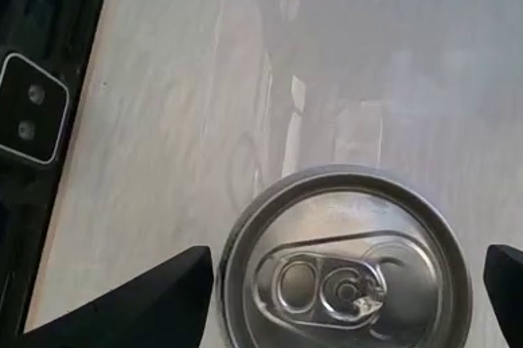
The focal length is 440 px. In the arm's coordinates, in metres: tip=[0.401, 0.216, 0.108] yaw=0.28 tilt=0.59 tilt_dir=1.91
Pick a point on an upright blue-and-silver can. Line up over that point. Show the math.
Upright blue-and-silver can: at (346, 285)
Spot straight below the gripper: (354, 262)
Offset right in the picture ≈ -0.003 m
Offset up in the picture ≈ -0.005 m
Picture right, in the arm's axes = (cos(yaw), sin(yaw)) = (cos(0.28), sin(0.28)) = (0.961, 0.276)
Picture up, in the arm's axes = (-sin(yaw), cos(yaw)) = (-0.276, 0.961)
Move = offset right * picture right + offset up * picture up = -0.003 * (0.961, 0.276) + (-0.005) * (-0.276, 0.961) = (-0.002, -0.006) m
Goal = tip + move = (0.401, 0.216) + (-0.002, -0.006) = (0.399, 0.210) m
Distance to move = sqrt((-0.002)^2 + (-0.006)^2) = 0.006 m
Lined up already (within 0.02 m)? 0.006 < 0.02, so yes
